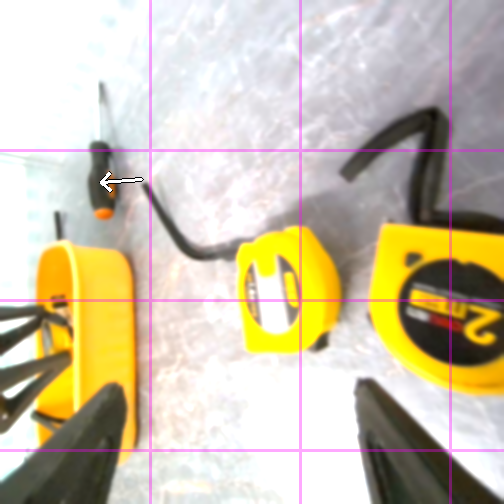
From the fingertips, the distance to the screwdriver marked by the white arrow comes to 0.322 meters.
